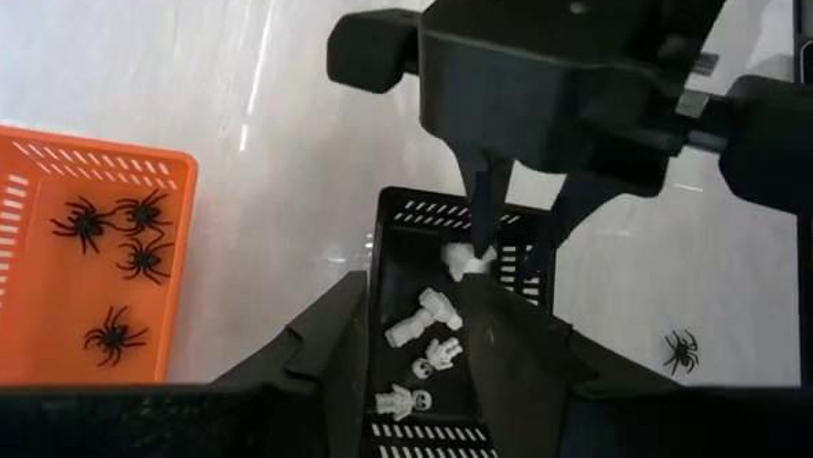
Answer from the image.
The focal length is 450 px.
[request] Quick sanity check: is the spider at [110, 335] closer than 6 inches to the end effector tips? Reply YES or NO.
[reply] NO
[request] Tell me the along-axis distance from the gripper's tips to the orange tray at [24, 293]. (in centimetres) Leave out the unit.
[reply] 12.5
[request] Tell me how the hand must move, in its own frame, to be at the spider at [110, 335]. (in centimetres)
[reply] 16.6 left, 10.0 down, 12.2 forward
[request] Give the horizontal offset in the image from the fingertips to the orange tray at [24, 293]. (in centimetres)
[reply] 21.2 left
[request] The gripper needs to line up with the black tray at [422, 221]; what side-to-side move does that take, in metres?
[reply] 0.020 right
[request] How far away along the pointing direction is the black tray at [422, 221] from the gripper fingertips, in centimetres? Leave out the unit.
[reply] 18.0
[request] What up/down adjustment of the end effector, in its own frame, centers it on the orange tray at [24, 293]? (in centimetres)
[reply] 7.3 down
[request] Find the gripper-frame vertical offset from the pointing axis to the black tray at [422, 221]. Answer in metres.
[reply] 0.050 down
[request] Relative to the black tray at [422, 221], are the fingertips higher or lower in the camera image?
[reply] lower
